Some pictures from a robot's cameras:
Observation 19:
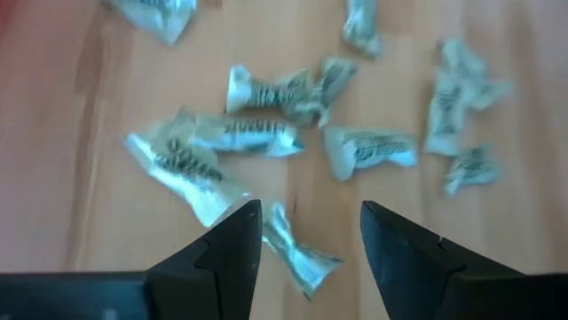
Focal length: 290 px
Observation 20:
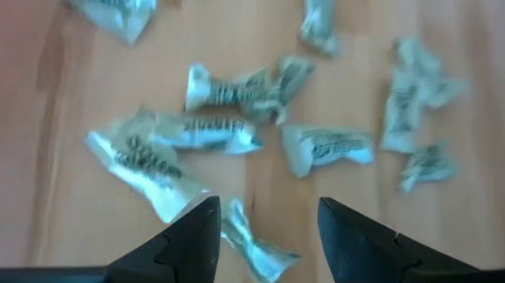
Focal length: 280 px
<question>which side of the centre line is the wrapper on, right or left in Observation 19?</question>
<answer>Right.</answer>
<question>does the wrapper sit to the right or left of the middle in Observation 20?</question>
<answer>Right.</answer>
